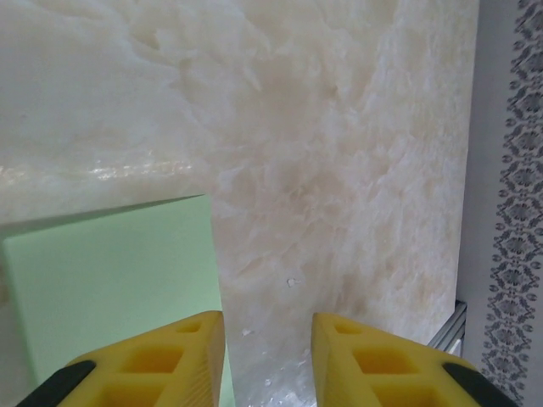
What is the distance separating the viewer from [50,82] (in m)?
0.133

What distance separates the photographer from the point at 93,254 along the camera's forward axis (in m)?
0.152

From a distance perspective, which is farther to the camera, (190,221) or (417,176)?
(417,176)

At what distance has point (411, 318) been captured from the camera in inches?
17.83

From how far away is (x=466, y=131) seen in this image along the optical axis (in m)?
0.526

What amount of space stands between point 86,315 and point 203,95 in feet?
0.411

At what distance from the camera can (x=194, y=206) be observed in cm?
18.7

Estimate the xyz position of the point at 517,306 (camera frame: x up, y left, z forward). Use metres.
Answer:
(-0.177, -0.445, 0.582)

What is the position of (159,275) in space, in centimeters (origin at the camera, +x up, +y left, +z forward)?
(-3.7, 5.6, 17.7)

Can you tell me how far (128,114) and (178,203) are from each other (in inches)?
2.01

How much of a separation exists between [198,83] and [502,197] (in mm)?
586

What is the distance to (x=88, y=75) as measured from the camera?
0.142 m

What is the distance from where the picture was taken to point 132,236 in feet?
0.539

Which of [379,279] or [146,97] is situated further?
[379,279]

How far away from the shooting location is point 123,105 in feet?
0.504

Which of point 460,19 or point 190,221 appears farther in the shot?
point 460,19

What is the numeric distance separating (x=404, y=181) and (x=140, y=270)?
12.30 inches

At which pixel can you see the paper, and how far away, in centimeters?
[111,271], 15.9 centimeters
